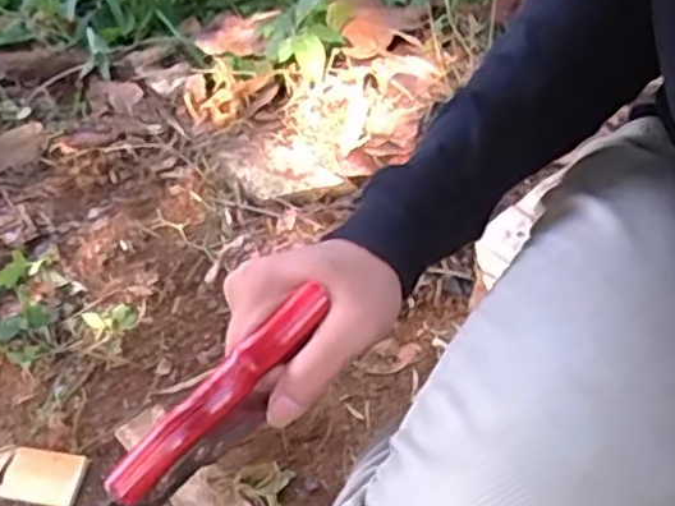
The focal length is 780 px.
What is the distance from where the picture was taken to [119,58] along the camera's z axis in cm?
117.2

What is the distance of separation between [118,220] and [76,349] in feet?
0.803

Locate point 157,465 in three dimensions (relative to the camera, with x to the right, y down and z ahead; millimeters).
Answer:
(-83, 98, 354)

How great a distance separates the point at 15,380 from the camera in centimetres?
79.3

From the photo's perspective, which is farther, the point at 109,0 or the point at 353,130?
the point at 109,0

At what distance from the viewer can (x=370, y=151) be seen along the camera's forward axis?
96.8cm

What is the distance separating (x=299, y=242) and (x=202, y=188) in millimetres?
171

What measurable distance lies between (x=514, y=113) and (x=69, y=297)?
615 millimetres

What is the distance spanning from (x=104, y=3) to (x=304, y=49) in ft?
1.364

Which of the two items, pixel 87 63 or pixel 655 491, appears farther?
pixel 87 63

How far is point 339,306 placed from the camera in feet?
1.225

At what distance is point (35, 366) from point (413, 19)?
2.274 feet

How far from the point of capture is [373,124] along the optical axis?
995mm

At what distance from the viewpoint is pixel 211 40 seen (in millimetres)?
1183

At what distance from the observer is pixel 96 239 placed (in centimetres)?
97.7

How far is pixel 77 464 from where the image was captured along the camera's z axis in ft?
2.210

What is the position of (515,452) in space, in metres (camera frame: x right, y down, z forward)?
(0.057, 0.064, 0.259)

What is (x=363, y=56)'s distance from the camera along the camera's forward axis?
1.083 meters

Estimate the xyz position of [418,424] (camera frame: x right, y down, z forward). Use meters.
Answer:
(0.031, 0.067, 0.311)

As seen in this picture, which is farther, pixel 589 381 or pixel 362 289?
pixel 362 289

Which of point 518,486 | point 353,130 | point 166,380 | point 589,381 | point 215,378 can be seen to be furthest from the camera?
point 353,130

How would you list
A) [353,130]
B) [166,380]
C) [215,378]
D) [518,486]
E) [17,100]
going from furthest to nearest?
[17,100]
[353,130]
[166,380]
[215,378]
[518,486]

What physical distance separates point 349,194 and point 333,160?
62 mm
